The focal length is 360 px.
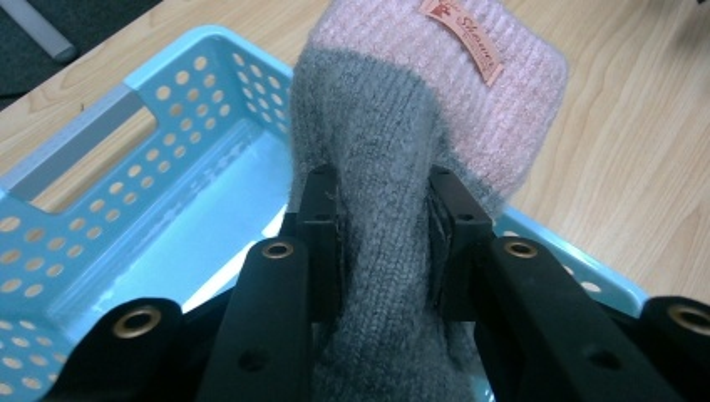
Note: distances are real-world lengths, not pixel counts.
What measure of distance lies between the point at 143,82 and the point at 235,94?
7.3cm

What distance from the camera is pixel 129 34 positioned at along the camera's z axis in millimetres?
329

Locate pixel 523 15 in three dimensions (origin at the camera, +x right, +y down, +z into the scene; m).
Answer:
(0.165, -0.182, 0.355)

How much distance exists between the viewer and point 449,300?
8.1cm

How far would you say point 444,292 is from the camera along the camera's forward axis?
8.1 centimetres

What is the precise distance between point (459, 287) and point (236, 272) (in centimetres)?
20.3

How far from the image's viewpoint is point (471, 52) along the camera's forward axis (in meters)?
0.10

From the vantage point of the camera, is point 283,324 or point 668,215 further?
point 668,215

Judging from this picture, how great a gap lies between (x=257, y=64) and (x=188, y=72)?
1.72 inches

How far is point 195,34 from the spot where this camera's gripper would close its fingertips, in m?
0.18

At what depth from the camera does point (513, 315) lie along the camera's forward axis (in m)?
0.06

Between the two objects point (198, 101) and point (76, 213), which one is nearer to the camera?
point (76, 213)

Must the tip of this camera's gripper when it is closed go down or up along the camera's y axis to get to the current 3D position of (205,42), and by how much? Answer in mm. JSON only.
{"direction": "up", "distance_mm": 93}

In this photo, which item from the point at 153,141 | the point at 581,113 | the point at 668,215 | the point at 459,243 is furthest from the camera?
the point at 581,113

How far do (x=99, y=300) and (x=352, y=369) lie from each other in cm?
23.9

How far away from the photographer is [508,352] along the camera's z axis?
64 mm

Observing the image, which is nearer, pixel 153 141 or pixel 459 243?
pixel 459 243

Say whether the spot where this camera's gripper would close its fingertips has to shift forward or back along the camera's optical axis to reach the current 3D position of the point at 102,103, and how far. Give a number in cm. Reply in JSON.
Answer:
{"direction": "forward", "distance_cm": 9.4}

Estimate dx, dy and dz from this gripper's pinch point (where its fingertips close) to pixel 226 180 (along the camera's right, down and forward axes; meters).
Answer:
(-0.103, -0.012, 0.170)

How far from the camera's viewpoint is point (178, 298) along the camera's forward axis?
24.2 cm

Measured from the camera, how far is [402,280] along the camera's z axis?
78 mm

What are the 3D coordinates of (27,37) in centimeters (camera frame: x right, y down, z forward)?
(-91.0, -45.5, 100.5)

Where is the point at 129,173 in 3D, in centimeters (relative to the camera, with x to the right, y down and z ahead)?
(-14.5, -1.8, 23.2)

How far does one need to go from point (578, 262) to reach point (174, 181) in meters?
0.26

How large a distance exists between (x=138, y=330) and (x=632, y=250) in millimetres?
317

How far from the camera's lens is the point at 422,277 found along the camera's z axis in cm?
8.0

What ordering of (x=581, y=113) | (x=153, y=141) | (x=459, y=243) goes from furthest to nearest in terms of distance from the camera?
1. (x=581, y=113)
2. (x=153, y=141)
3. (x=459, y=243)
